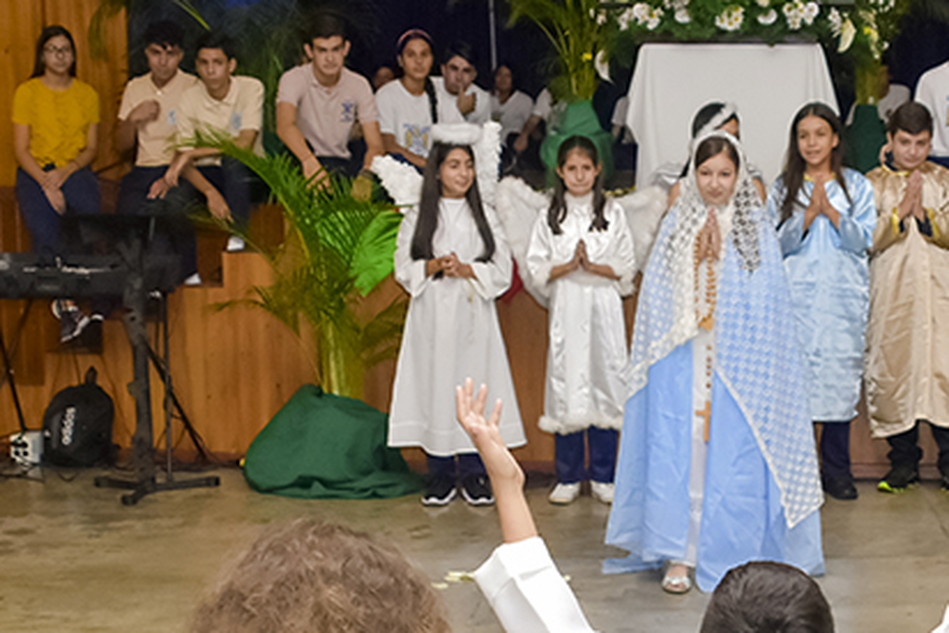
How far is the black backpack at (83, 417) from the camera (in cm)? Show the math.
Edge pixels: (93, 366), (93, 467)
True size ≈ 38.1 cm
Size in pixels = 467 - 366 = 101 px
Focal length ≈ 1700 px
Distance from the camera = focal length · true size / size in pixels = 1700 · 38.1 / 101 = 641.3 cm
